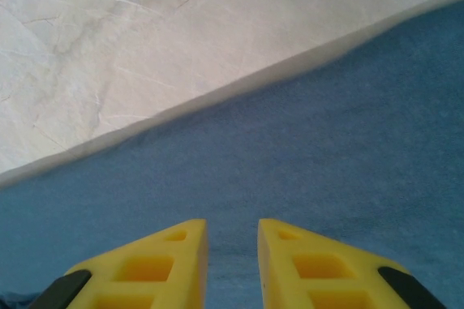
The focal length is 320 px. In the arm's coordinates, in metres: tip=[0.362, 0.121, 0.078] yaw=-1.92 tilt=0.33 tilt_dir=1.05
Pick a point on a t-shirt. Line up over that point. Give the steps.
T-shirt: at (336, 130)
Where the gripper would land: (275, 137)
Gap right in the image: about 0.026 m
Gap up in the image: about 0.006 m
Image right, in the arm's axes = (cos(yaw), sin(yaw)) = (cos(-1.92), sin(-1.92)) = (-0.342, -0.940)
Image up, in the arm's axes = (-sin(yaw), cos(yaw)) = (0.940, -0.342)
Move = gap right * image right + gap up * image up = 0.026 * (-0.342, -0.940) + 0.006 * (0.940, -0.342) = (-0.003, -0.026) m
Goal = tip + move = (0.362, 0.121) + (-0.003, -0.026) = (0.359, 0.095) m
Length of the move = sqrt((-0.003)^2 + (-0.026)^2) = 0.026 m
Lined up before moving (within 0.02 m)? 0.026 >= 0.02, so no
